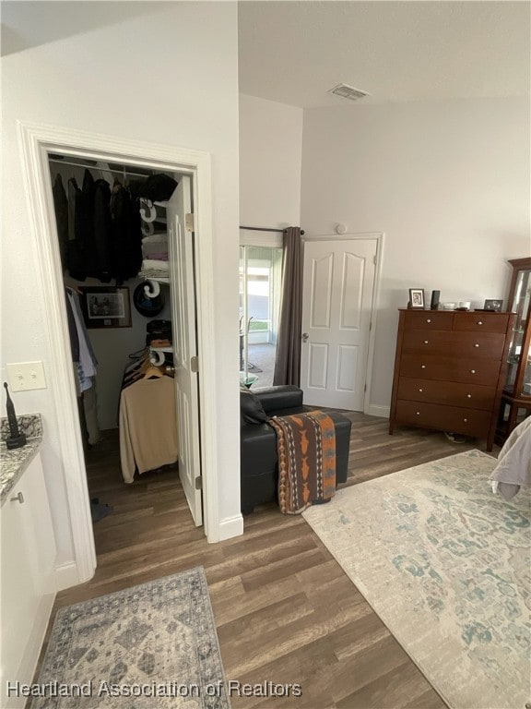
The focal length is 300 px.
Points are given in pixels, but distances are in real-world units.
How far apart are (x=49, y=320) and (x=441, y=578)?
2380 mm

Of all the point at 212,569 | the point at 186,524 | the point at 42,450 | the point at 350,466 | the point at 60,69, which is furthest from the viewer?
the point at 350,466

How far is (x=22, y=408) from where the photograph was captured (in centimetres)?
138

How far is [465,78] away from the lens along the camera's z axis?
2.66m

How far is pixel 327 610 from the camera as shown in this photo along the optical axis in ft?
4.92

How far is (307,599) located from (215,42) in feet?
8.93

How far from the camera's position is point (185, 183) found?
5.09 ft

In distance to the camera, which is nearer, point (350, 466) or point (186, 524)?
point (186, 524)

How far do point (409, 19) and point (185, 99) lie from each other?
73.2 inches

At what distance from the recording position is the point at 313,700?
1173 mm

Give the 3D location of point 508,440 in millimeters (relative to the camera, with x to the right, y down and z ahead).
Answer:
(1849, 656, 2311)

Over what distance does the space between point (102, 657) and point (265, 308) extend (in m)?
4.27

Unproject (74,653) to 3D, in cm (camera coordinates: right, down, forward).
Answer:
(-82, 128, 130)

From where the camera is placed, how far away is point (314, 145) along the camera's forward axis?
352 centimetres

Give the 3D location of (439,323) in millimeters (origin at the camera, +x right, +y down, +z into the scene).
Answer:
(1684, -299, 2941)

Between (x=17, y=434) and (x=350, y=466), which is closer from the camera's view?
(x=17, y=434)

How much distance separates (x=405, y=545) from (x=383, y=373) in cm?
212

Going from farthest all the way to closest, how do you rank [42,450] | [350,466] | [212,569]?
[350,466] > [212,569] > [42,450]

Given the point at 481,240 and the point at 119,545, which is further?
the point at 481,240

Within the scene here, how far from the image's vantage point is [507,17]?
2.02m

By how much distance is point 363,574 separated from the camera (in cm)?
168

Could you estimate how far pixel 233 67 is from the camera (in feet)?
4.75

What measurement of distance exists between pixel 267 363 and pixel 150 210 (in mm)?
3878
